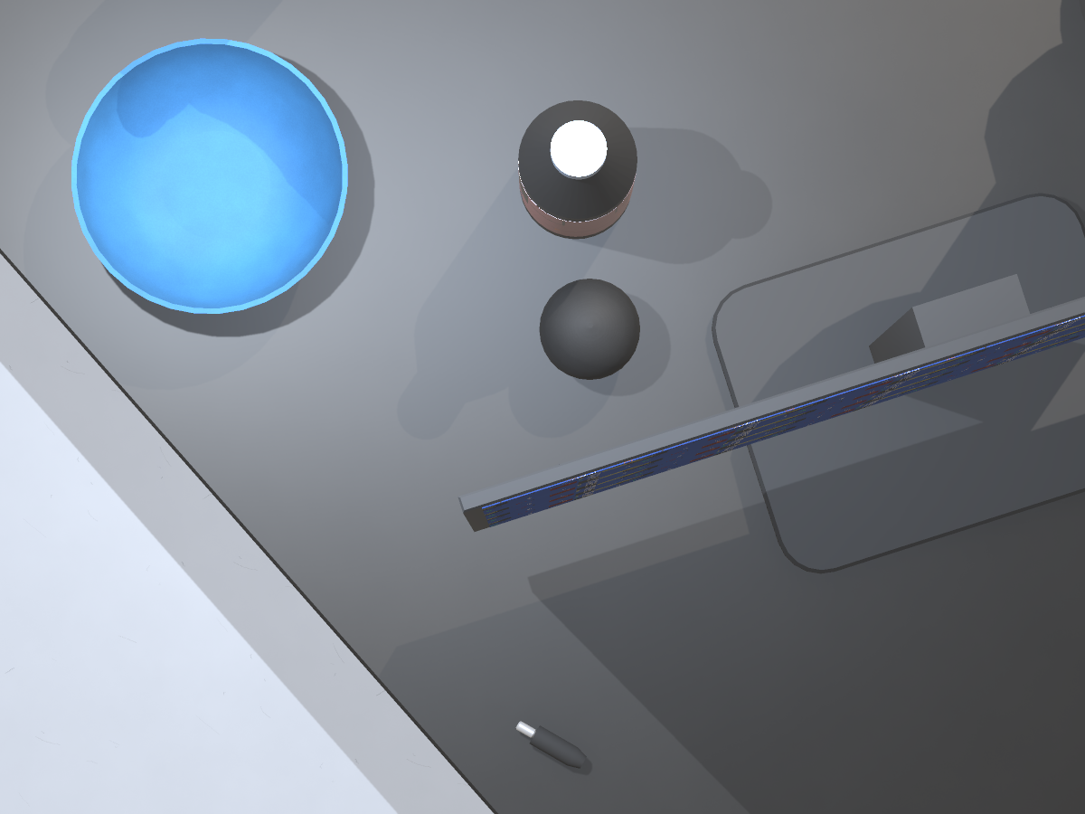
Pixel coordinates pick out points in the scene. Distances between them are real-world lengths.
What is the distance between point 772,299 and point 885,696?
23.3 centimetres

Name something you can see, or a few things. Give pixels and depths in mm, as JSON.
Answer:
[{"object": "monitor", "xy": [901, 441], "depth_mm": 2310}, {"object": "bottle", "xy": [577, 169], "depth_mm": 2167}]

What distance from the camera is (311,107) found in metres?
2.296

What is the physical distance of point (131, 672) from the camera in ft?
9.725

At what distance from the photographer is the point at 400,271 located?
7.630ft

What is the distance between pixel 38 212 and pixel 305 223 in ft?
0.505

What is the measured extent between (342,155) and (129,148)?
12.8 centimetres

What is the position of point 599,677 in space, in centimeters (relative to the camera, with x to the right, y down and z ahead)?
(3.2, 15.3, 231.3)

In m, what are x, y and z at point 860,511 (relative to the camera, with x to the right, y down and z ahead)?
(0.179, 0.059, 2.308)

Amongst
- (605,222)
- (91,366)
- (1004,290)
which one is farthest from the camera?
(91,366)

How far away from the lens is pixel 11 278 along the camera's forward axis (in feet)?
9.779

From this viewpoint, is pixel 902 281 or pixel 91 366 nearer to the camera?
pixel 902 281

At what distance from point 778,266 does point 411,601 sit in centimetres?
28.2

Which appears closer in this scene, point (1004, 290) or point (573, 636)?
point (1004, 290)

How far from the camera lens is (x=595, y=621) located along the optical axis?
231.4 centimetres

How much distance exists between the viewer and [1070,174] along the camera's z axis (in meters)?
2.329

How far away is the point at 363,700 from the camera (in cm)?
296.3

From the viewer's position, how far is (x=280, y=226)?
2320mm
